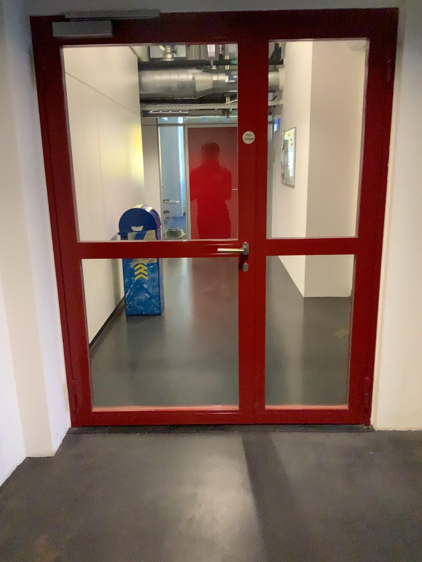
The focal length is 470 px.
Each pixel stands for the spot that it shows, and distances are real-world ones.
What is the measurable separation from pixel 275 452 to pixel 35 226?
1688 mm

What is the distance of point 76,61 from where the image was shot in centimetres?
369

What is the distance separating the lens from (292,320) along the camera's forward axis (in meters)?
4.38

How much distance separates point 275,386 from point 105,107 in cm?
291

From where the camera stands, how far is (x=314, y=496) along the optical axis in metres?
2.14

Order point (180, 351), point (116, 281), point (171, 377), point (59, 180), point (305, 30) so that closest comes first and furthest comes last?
point (305, 30) < point (59, 180) < point (171, 377) < point (180, 351) < point (116, 281)

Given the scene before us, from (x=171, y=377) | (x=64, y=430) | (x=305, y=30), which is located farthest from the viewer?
(x=171, y=377)

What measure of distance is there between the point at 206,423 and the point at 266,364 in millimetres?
1011

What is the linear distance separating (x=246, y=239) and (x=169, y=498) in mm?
1307

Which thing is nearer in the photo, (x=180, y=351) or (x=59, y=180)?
(x=59, y=180)

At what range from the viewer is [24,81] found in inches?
86.2

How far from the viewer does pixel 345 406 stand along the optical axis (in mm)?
2775

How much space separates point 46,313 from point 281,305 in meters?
2.70

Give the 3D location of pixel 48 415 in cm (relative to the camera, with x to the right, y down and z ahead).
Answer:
(-85, 71, 244)

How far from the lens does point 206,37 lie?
2221mm

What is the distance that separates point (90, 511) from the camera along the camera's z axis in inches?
81.6

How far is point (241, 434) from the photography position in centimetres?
264

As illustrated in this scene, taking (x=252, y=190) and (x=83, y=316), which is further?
(x=83, y=316)

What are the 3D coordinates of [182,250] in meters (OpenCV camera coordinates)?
(-0.16, -0.15, 2.49)

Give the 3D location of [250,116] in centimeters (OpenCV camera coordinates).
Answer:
(19, -81, 232)

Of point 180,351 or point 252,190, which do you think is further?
point 180,351

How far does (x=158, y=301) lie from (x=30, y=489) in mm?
2682

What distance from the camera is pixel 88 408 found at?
2705mm
